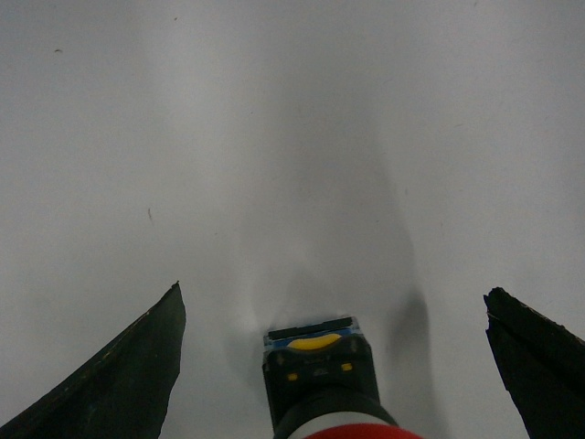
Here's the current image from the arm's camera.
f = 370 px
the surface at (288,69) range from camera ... 11.6 centimeters
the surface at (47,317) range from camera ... 11.0 centimeters
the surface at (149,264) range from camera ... 11.2 centimeters
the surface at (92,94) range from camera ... 11.2 centimeters
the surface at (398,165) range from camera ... 11.8 centimeters
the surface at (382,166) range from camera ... 11.8 centimeters
